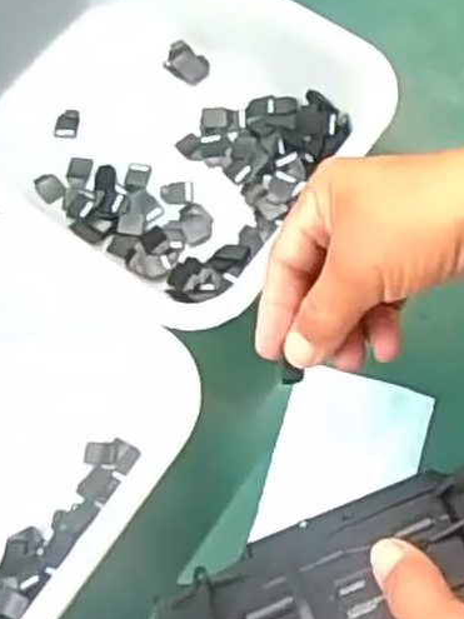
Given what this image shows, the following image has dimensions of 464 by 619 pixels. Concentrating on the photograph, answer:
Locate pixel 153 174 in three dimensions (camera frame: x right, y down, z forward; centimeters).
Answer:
(-4.6, -7.9, 53.3)

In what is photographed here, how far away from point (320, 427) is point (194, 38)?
247 millimetres

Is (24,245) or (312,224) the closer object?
(312,224)

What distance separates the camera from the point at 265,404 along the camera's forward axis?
1.580 ft

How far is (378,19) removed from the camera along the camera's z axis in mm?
556

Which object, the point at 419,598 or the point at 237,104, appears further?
the point at 237,104

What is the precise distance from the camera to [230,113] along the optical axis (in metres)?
0.539

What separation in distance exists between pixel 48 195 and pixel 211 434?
17.4 cm

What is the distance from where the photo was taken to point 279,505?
0.462 m

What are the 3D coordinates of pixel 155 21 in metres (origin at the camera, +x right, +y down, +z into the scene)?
(-0.048, -0.179, 0.559)

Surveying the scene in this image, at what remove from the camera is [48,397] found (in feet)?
1.662

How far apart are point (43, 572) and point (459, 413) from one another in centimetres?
21.8

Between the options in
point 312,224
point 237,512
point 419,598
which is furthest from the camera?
point 237,512

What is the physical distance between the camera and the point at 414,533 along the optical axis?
0.386m

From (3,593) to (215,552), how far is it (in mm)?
103

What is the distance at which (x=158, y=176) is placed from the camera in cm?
53.2

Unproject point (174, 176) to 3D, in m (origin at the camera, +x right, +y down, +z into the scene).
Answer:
(-0.033, -0.078, 0.532)

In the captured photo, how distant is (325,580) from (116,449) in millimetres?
142

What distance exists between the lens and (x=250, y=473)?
1.551ft

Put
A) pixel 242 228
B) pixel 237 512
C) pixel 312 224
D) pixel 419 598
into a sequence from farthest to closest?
1. pixel 242 228
2. pixel 237 512
3. pixel 312 224
4. pixel 419 598

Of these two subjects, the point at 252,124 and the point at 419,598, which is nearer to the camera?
the point at 419,598

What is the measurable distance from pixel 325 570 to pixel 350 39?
0.270 metres

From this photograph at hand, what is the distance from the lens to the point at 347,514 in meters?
0.405
